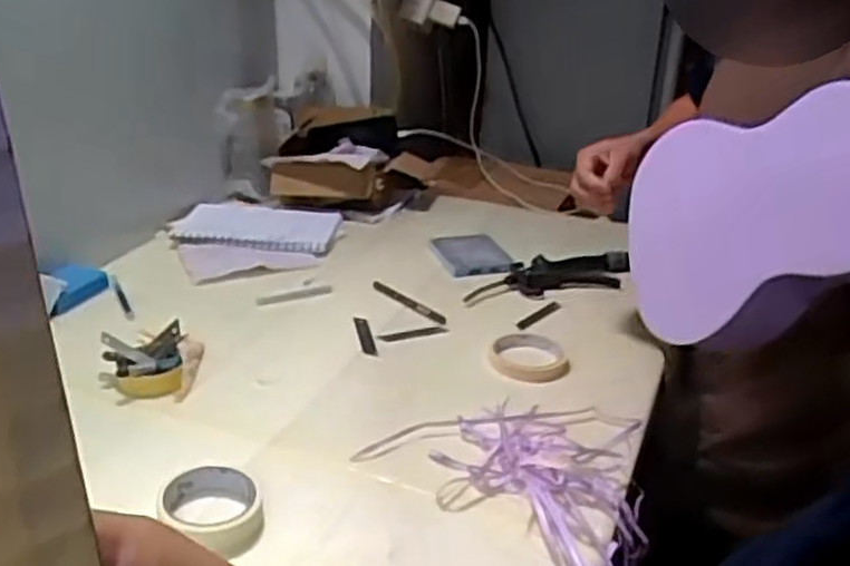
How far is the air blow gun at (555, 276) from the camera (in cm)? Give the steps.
Edge pixels: (462, 299), (620, 285)
Actual size: about 22.2 cm
Size in the image = sqrt((620 - 462)^2 + (299 - 285)^2) = 159 px
Focal length: about 850 px
Distance = focal length * actual size / size in the image = 850 * 22.2 / 159 = 118.7 cm
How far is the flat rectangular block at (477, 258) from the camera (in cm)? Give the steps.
Edge pixels: (430, 240), (514, 262)
Actual size: about 13.0 cm
Size in the image = sqrt((514 - 430)^2 + (262 - 240)^2) = 87 px
Distance = focal length * actual size / size in the image = 850 * 13.0 / 87 = 127.0 cm
